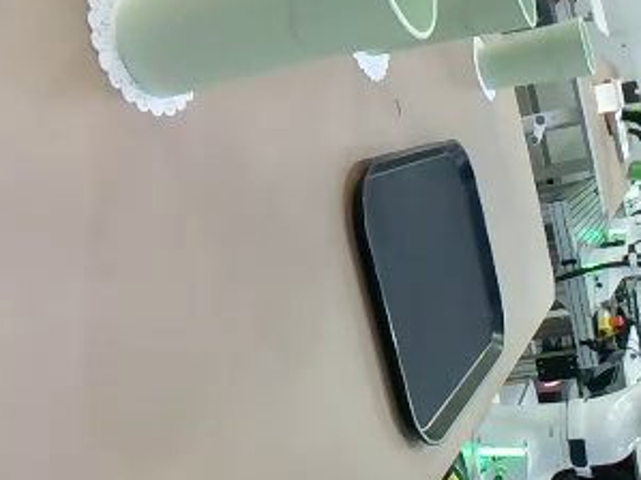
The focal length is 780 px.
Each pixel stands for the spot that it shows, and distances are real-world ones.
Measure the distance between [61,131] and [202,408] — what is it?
0.560ft

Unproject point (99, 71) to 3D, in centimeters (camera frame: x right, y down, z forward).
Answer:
(-11.9, -9.1, 40.1)

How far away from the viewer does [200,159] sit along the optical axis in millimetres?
470

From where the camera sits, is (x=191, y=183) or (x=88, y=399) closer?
(x=88, y=399)

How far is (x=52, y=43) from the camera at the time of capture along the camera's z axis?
0.373 metres

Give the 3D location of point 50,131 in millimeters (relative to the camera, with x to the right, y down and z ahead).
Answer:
(-132, -54, 364)

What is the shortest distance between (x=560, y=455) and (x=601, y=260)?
6.321 feet

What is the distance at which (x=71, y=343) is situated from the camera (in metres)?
0.353

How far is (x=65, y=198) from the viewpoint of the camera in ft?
1.204

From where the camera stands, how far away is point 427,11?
395 mm

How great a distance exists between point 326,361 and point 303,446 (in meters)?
0.072

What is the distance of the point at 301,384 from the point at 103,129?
0.224 meters

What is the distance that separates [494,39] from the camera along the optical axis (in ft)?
3.817

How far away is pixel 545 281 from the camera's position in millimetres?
1242

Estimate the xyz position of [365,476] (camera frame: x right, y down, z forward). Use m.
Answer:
(0.032, 0.182, 0.579)

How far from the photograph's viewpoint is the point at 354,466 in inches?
22.40

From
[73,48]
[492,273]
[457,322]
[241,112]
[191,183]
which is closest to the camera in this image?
[73,48]

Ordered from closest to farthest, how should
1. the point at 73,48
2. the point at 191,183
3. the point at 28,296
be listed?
the point at 28,296 → the point at 73,48 → the point at 191,183

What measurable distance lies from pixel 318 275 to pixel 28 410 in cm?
28.7

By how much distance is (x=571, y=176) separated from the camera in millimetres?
3017

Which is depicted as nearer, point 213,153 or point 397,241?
point 213,153

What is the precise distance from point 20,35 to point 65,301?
5.13 inches

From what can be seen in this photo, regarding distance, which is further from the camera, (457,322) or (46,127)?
(457,322)
